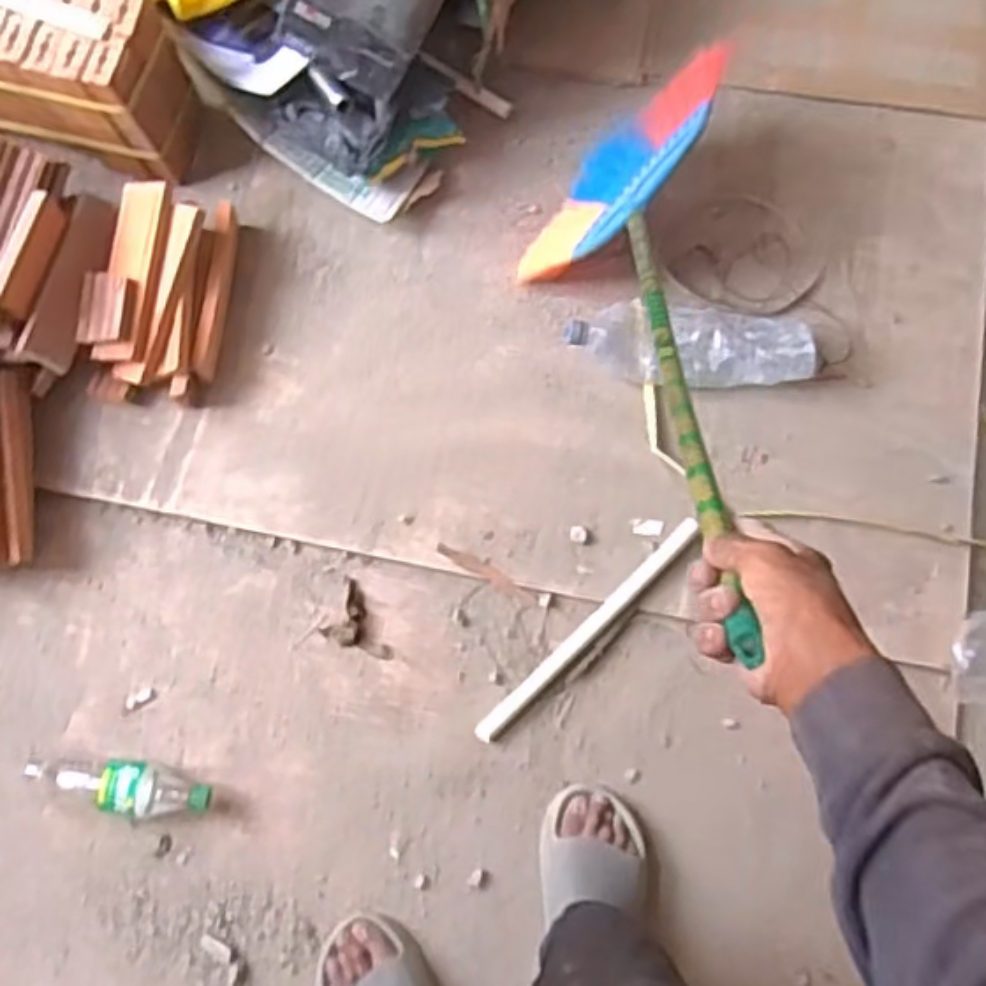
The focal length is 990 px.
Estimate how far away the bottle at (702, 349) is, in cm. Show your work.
Edges: (563, 337), (822, 358)
True span: about 33.0 cm
Span in pixels = sqrt((822 - 563)^2 + (358 - 337)^2) = 260 px
Depth = focal length * true span / span in pixels = 990 * 33.0 / 260 = 125.7 cm
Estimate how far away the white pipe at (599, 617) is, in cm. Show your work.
Edges: (480, 741), (697, 525)
True span: about 37.1 cm
Span in pixels = sqrt((697 - 480)^2 + (741 - 525)^2) = 306 px
Depth = focal length * true span / span in pixels = 990 * 37.1 / 306 = 120.0 cm
